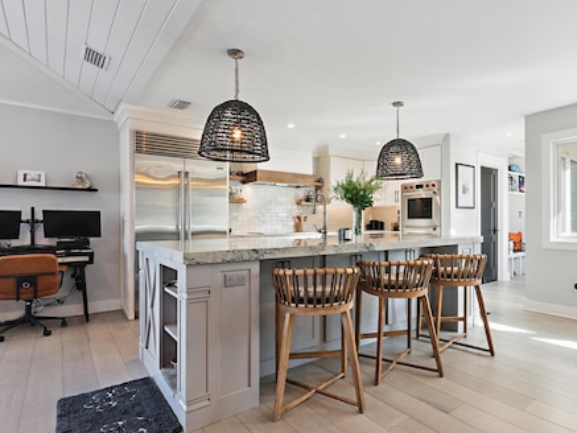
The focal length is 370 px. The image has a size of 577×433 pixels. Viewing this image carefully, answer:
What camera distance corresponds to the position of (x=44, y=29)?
3254 mm

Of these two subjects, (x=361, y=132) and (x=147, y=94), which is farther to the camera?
(x=361, y=132)

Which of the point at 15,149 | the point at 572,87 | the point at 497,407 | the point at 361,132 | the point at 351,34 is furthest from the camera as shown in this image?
the point at 361,132

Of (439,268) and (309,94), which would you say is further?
(309,94)

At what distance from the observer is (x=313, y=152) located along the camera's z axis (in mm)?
6937

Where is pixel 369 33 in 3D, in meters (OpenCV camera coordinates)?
(0.61, -1.36, 2.68)

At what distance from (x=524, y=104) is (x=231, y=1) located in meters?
3.55

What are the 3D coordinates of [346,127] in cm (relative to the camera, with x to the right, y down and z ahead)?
(89, -132, 541)

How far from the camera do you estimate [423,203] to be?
234 inches

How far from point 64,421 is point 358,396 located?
5.51ft

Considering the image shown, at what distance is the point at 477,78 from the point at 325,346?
113 inches

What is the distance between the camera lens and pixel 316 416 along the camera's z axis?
2.15m

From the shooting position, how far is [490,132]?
210 inches

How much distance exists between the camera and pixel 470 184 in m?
5.86

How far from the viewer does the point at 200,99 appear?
170 inches

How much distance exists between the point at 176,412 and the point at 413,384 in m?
1.52

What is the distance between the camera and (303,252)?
2419 millimetres

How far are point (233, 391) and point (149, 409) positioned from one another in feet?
1.77

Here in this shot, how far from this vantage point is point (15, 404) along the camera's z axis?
256cm

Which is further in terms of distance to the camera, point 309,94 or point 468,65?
point 309,94

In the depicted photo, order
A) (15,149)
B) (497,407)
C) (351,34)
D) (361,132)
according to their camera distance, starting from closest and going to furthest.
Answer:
1. (497,407)
2. (351,34)
3. (15,149)
4. (361,132)

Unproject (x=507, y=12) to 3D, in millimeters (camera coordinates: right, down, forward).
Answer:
(1455, -1354, 2265)

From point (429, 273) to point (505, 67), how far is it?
2.07m
